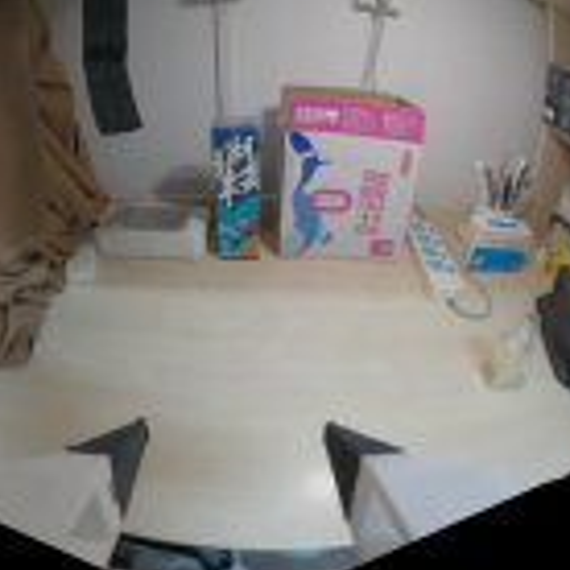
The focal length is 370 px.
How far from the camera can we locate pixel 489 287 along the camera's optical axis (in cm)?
60.8

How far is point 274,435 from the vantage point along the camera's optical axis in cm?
37.9

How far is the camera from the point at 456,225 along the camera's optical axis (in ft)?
2.41

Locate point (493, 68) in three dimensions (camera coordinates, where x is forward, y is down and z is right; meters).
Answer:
(0.566, -0.444, 0.476)

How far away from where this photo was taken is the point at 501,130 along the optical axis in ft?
2.14

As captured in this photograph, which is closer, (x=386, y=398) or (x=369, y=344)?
(x=386, y=398)

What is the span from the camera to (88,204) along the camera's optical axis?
51.5cm

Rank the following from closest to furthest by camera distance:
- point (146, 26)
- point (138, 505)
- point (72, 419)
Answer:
point (138, 505) → point (72, 419) → point (146, 26)

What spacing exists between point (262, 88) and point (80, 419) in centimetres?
62.3

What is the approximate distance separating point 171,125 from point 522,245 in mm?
747

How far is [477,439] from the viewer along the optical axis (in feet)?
1.23

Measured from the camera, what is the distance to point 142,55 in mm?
541

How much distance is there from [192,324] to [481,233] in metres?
0.53

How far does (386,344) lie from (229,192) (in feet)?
1.07

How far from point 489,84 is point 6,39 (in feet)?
2.77

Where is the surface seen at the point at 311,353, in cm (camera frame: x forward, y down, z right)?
(47.5, 9.1, 3.7)

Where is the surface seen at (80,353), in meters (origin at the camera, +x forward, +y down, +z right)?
(0.437, 0.100, -0.278)

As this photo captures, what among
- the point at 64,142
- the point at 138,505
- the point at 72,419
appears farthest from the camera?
the point at 64,142

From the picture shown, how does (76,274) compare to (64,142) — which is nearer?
(64,142)

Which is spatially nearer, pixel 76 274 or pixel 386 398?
pixel 386 398

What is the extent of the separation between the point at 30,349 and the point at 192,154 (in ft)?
1.58

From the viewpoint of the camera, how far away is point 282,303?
546mm

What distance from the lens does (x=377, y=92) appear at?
1.840 feet
